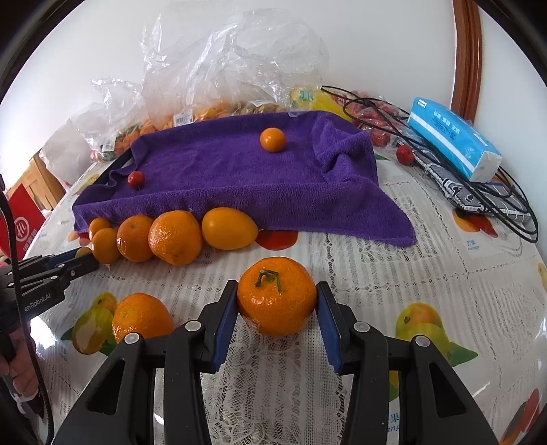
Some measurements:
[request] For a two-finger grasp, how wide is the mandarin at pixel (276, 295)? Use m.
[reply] 0.038
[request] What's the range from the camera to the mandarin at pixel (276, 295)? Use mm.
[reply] 94
